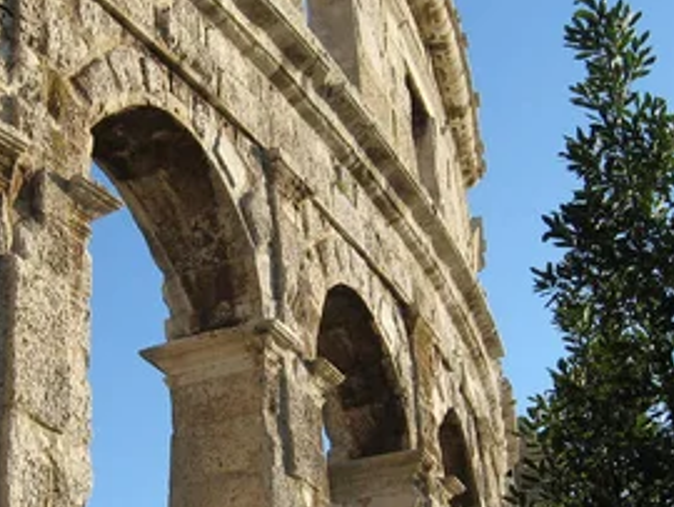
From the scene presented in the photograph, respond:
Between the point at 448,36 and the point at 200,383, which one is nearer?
the point at 200,383

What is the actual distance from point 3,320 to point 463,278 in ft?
22.1

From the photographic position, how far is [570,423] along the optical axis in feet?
13.5

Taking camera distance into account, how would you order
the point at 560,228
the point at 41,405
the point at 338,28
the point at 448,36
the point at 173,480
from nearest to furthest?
the point at 560,228 < the point at 41,405 < the point at 173,480 < the point at 338,28 < the point at 448,36

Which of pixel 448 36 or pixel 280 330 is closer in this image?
pixel 280 330

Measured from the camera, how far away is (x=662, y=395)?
3.96 metres

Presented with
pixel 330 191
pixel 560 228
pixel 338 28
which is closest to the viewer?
pixel 560 228

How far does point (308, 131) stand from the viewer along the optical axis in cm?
914

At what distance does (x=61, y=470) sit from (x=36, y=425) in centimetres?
19

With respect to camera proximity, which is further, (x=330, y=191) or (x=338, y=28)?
(x=338, y=28)

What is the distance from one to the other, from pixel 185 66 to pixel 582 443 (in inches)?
162

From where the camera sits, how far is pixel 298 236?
842 centimetres

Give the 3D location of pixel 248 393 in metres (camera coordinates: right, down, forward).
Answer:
(-0.41, 0.64, 7.49)

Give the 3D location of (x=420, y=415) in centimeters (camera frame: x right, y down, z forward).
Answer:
(50, 97, 984)

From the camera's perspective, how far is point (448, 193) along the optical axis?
13.3 meters

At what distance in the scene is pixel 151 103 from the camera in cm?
733

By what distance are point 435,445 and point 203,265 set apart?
104 inches

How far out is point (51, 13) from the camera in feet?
21.9

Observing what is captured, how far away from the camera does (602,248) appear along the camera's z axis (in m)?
4.20

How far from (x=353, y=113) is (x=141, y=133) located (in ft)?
7.51

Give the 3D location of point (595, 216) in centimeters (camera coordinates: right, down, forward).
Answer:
(66, -9, 425)

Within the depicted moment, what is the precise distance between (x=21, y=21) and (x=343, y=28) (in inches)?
189

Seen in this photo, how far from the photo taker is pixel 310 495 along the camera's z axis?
751 cm
